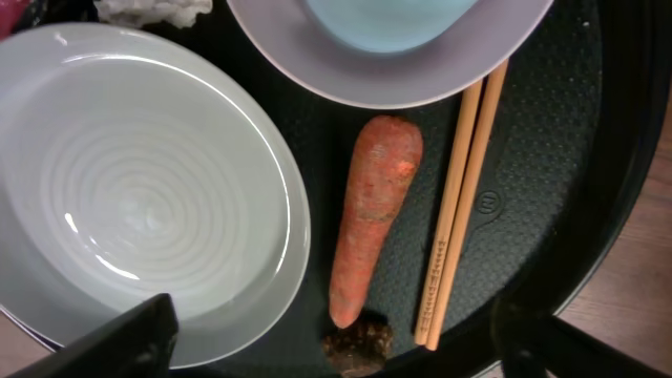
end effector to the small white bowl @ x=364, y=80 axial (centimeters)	7.0
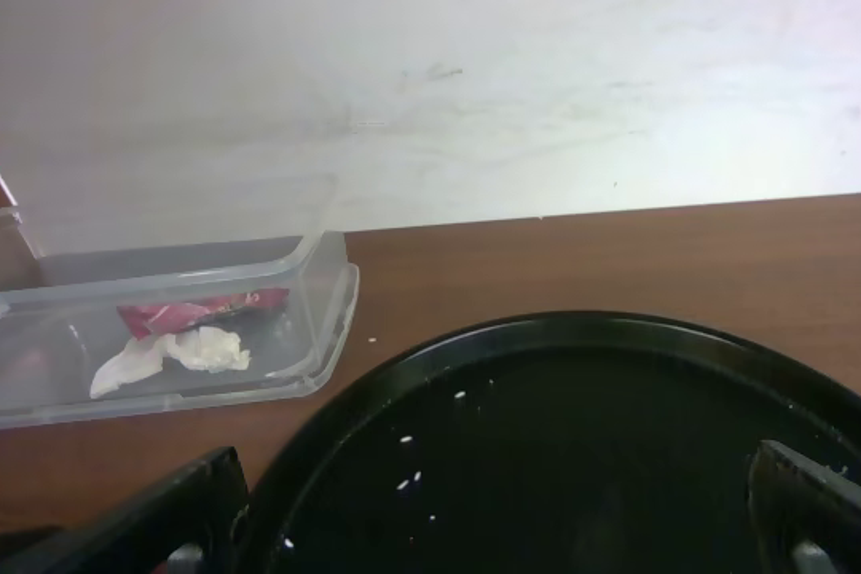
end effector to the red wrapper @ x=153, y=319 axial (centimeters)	26.2
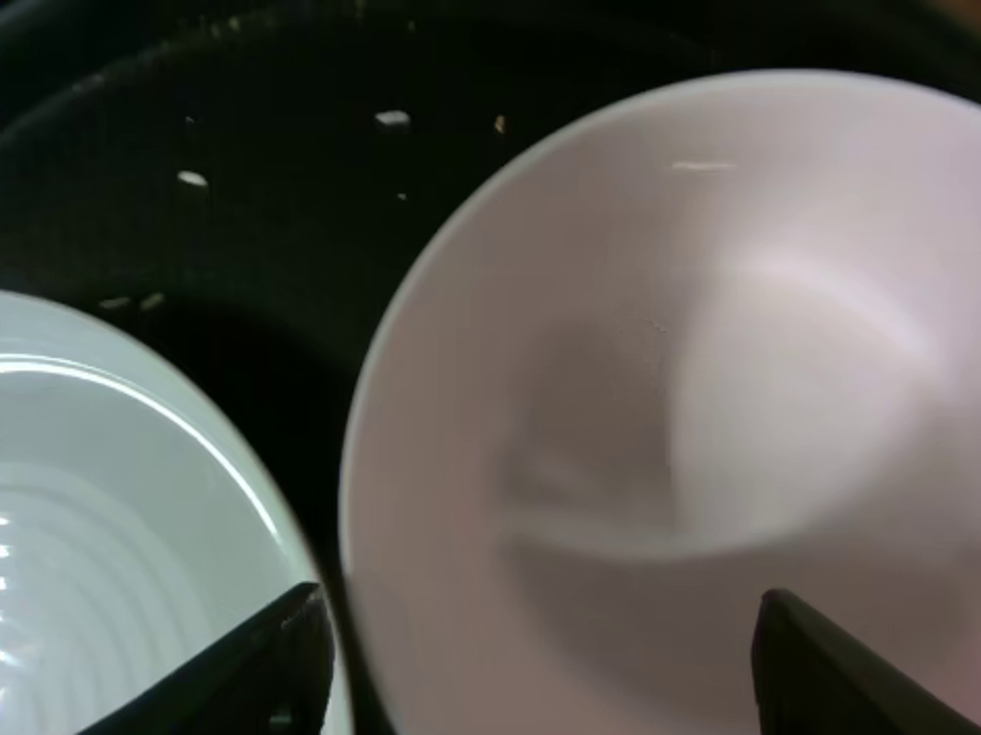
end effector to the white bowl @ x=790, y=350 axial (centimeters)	5.4
